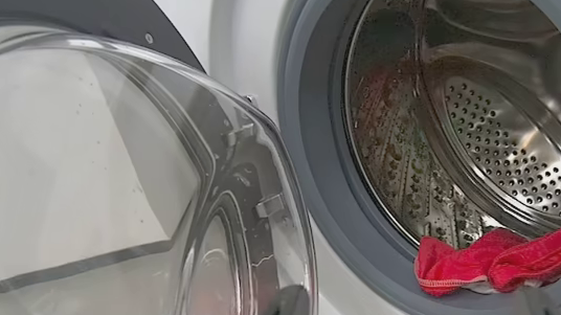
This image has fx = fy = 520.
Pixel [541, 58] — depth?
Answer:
66.8cm
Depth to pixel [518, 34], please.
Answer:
68.3cm
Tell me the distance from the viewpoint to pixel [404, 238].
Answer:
56.1cm
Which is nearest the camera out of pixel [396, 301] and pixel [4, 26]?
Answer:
pixel [4, 26]
